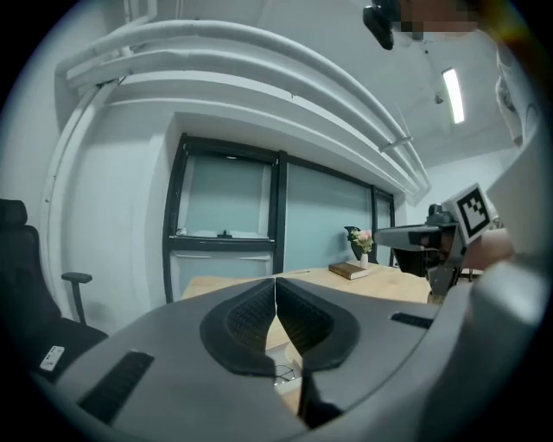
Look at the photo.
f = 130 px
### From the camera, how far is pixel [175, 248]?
Depth: 804 millimeters.

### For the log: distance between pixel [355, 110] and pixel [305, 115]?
My estimate is 426 millimeters.

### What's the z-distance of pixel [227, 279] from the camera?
I'd say 664 millimeters.

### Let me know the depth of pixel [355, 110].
Its depth is about 789 millimeters.

